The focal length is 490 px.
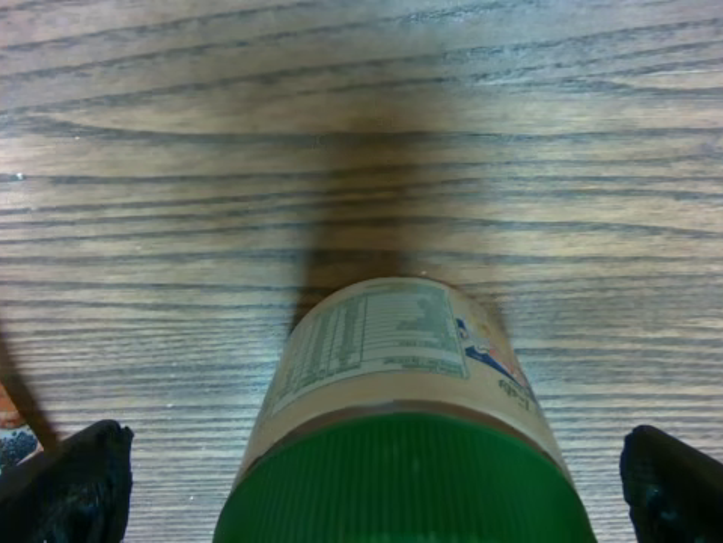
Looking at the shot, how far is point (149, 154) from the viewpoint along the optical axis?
0.126 m

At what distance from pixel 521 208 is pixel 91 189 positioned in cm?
11.2

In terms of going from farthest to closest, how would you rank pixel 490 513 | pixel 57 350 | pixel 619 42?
pixel 57 350, pixel 619 42, pixel 490 513

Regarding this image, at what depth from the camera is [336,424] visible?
0.077m

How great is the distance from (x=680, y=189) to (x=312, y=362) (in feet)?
0.340

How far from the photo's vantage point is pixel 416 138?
0.397 feet

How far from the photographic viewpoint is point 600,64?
11.2cm

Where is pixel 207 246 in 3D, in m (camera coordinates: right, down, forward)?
(-0.041, -0.007, 0.134)

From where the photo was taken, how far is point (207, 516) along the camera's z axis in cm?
16.9

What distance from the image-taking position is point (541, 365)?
0.143 meters

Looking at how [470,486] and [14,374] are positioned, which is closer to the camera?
[470,486]

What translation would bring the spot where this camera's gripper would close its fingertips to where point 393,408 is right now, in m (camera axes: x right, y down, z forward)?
(0.000, -0.013, -0.018)

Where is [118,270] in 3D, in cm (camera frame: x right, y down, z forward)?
(-6.7, 0.0, 13.7)

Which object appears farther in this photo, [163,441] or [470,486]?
[163,441]

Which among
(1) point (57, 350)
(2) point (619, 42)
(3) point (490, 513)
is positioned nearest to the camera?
(3) point (490, 513)

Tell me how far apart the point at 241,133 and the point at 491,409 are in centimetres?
8.8

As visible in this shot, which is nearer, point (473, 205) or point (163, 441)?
point (473, 205)

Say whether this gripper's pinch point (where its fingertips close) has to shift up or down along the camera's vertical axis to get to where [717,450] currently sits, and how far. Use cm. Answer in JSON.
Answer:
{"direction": "down", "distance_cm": 2.4}

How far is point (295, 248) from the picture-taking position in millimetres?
133

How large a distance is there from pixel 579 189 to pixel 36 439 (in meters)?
0.172

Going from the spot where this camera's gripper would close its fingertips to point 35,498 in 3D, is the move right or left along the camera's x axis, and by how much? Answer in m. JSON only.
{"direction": "left", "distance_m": 0.050}

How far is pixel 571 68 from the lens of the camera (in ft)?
0.371

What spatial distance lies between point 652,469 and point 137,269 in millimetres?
130

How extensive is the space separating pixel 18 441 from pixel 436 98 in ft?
0.494

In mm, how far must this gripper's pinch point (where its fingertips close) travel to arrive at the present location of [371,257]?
54

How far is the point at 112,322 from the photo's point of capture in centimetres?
14.3

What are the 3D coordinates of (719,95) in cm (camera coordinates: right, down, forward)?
(8.8, -4.3, 11.3)
